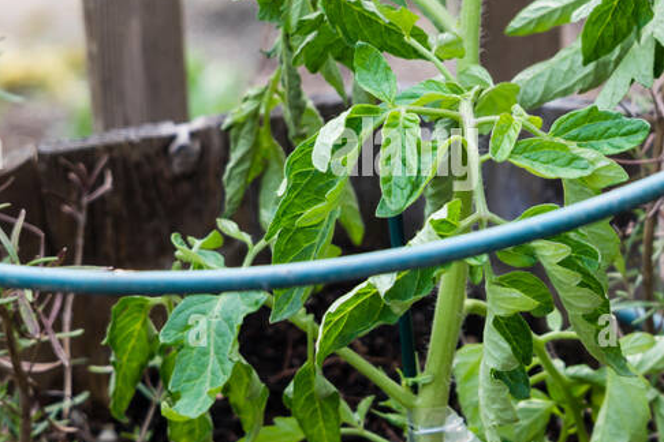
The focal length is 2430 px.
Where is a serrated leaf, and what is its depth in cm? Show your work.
Pixel: (302, 220)
Opposite edges: (284, 319), (310, 142)
Apparent size = √((310 - 284)² + (319 - 142)²) = 179 px
Real size ≈ 4.8 cm
Distance from the camera = focal length · real size / apparent size = 2430 · 4.8 / 179 = 65.2 cm
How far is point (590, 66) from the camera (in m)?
0.70
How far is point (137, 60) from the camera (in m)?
0.96
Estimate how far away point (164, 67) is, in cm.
96.5
